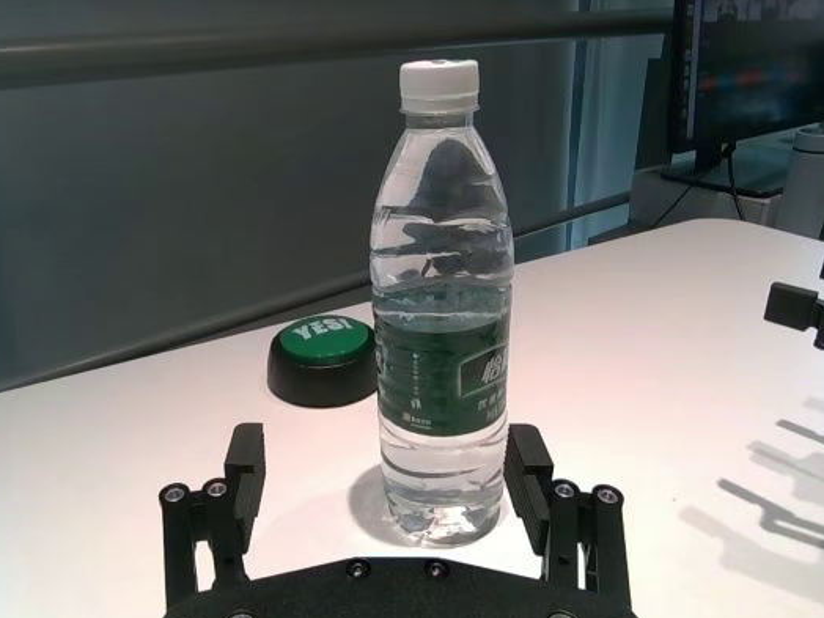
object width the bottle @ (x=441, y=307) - 0.060 metres.
